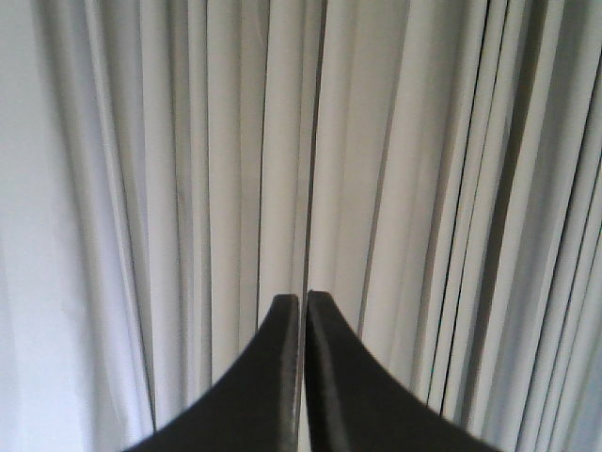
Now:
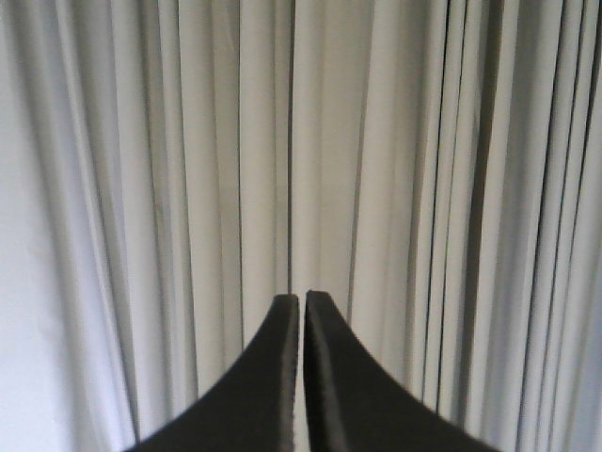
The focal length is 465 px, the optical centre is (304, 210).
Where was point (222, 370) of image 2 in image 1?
[240, 355]
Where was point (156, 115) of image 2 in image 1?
[181, 107]
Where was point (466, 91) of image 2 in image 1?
[498, 92]
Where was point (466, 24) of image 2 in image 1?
[503, 21]
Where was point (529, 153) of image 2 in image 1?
[559, 157]
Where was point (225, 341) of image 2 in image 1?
[244, 328]
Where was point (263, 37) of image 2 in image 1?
[291, 30]
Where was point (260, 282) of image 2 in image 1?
[279, 274]
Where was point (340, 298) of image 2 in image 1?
[358, 291]
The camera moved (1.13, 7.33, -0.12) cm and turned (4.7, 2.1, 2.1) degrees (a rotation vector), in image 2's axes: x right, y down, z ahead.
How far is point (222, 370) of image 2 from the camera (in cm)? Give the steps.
Same point in image 1: (240, 355)
Lens distortion: small
Without the rotation = (240, 355) rotated by (-4.7, -2.1, -2.1) degrees = (227, 402)
Disparity in y = 402 - 370 = 32 px
Pixels from centre = 402 - 210 = 192 px
Depth = (focal length * move down - pixels from centre * move ahead) / disparity = (465 * 7.33 - 192 * (-0.12)) / 32 = (3408.45 - (-23.04)) / 32 = 3431.49 / 32 = 107.2 cm
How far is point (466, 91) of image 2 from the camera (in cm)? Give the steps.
Same point in image 1: (498, 92)
Lens distortion: small
Without the rotation = (498, 92) rotated by (-4.7, -2.1, -2.1) degrees = (471, 127)
Disparity in y = 127 - 91 = 36 px
Pixels from centre = 127 - 210 = -83 px
Depth = (focal length * move down - pixels from centre * move ahead) / disparity = (465 * 7.33 - (-83) * (-0.12)) / 36 = (3408.45 - 9.96) / 36 = 3398.49 / 36 = 94.4 cm
